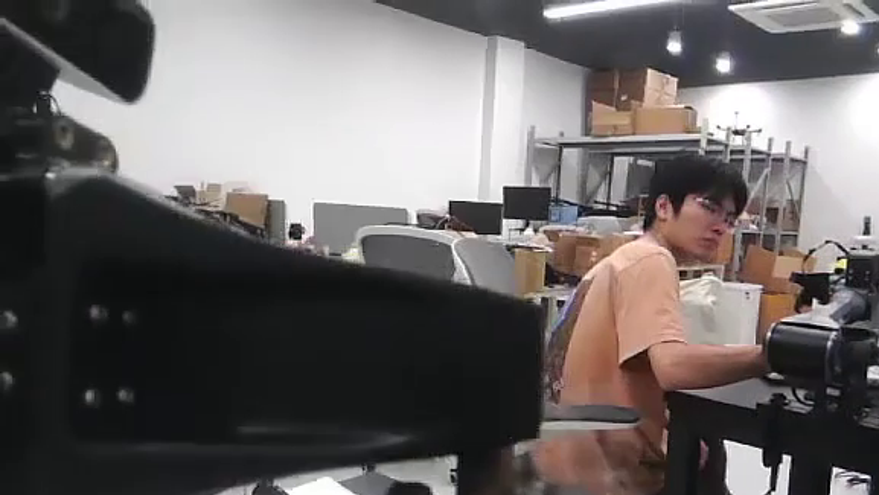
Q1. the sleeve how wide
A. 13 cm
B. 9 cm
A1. A

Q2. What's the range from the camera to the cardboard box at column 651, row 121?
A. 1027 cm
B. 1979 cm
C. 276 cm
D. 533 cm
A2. D

